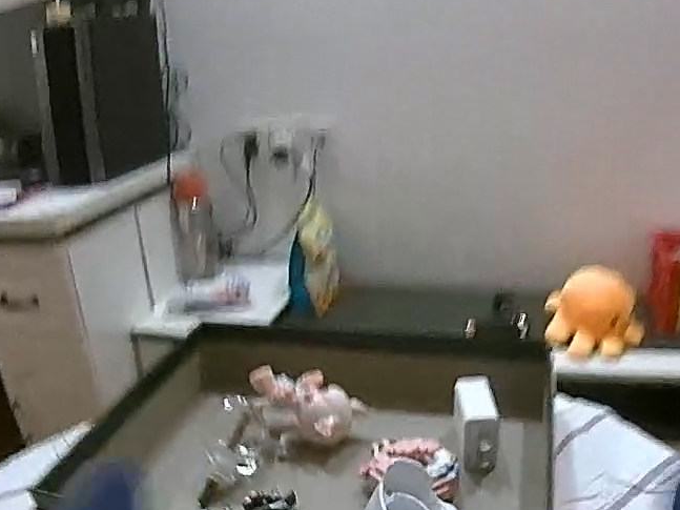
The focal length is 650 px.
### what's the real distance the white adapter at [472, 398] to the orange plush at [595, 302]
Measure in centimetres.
around 81.6 cm

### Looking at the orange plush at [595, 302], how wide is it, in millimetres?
around 151 mm

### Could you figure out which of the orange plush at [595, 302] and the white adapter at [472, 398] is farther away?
the orange plush

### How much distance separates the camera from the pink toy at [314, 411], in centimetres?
around 42.2 cm

